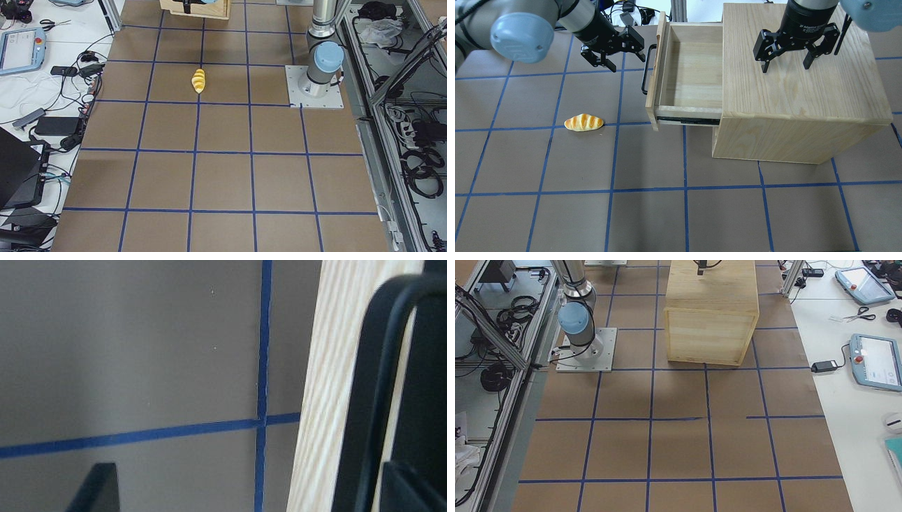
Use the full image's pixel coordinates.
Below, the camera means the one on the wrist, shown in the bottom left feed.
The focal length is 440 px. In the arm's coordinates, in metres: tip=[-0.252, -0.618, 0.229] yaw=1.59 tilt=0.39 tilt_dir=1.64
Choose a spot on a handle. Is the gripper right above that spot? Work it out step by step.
Handle: pixel (368, 423)
Where the gripper would land: (134, 367)
Gap right in the image ≈ 0.027 m
Gap up in the image ≈ 0.022 m (measured in the arm's xy plane; from this camera angle, the point appears below the landing spot)
Image right, in the arm's axes = (cos(yaw), sin(yaw)) = (cos(1.59), sin(1.59)) = (-0.019, 1.000)
Image up, in the arm's axes = (-sin(yaw), cos(yaw)) = (-1.000, -0.019)
Move = gap right * image right + gap up * image up = 0.027 * (-0.019, 1.000) + 0.022 * (-1.000, -0.019) = (-0.023, 0.027) m
Target = tip + move = (-0.252, -0.618) + (-0.023, 0.027) = (-0.275, -0.591) m
Distance to move = sqrt((-0.023)^2 + 0.027^2) = 0.035 m
Lined up (within 0.02 m)? 0.035 >= 0.02, so no
